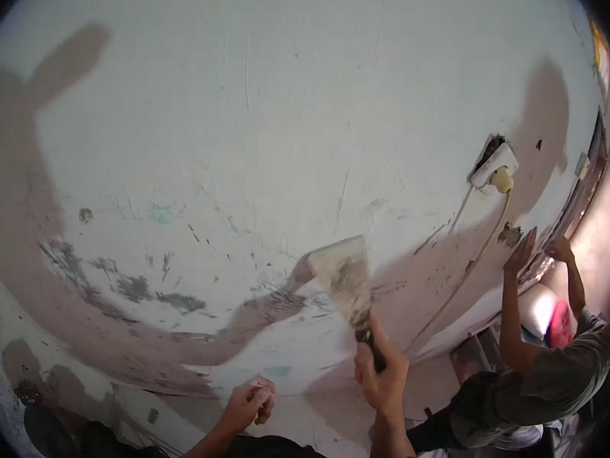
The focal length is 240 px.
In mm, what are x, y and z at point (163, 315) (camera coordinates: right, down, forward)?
(-261, 162, 357)

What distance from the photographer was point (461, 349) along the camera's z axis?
1.302 metres

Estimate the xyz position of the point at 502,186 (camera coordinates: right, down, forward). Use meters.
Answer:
(0.277, -0.058, 0.237)

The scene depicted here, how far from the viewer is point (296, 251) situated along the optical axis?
0.958 feet

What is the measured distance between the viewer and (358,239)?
0.293m

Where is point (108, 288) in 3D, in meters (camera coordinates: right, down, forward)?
(-0.332, 0.102, 0.284)

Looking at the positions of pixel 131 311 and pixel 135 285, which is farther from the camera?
pixel 131 311

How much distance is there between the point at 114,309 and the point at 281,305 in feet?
1.104

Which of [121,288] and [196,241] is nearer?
[196,241]

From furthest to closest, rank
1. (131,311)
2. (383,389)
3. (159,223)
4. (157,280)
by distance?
(131,311), (157,280), (383,389), (159,223)

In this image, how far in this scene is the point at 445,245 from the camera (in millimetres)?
361

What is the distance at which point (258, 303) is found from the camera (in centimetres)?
36.2

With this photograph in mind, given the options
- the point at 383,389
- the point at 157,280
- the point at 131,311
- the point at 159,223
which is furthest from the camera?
the point at 131,311

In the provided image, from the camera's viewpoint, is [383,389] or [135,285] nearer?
[383,389]

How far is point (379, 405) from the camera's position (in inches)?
9.69

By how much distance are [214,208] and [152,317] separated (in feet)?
0.993

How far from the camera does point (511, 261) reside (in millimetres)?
461

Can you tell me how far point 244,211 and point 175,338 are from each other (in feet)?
1.307

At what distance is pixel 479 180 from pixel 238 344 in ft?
1.843

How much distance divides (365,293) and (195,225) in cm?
22.1

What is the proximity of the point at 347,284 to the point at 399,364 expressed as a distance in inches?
5.09

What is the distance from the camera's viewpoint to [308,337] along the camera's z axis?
1.631 ft

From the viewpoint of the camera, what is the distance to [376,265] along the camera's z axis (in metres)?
0.346
